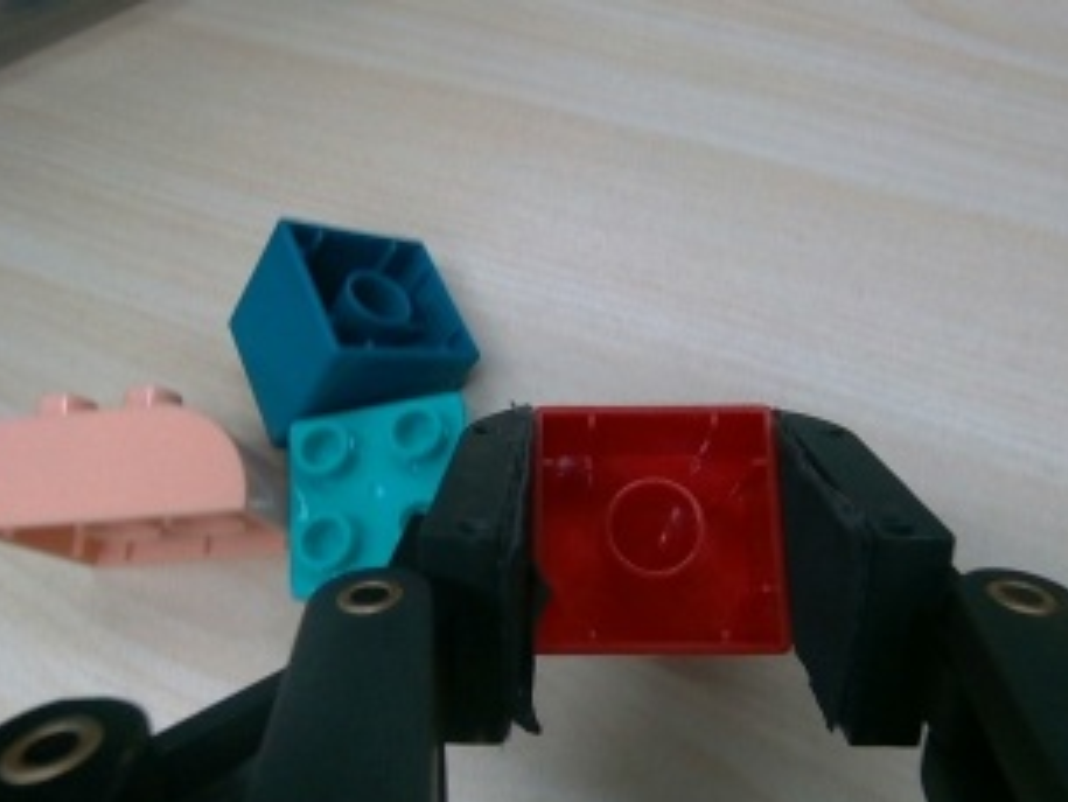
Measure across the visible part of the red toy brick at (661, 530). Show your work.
Actual size ≈ 3.2 cm
Endpoints: (661, 408), (661, 653)
Size in the image = 653 - 408 = 245 px
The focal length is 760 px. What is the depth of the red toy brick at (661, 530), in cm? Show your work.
Depth = focal length · actual size / size in the image = 760 · 3.2 / 245 = 9.9 cm
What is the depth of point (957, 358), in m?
0.148
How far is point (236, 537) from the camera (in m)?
0.140
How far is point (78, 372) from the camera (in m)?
0.165
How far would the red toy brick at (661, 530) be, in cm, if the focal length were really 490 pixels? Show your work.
Depth = focal length · actual size / size in the image = 490 · 3.2 / 245 = 6.4 cm
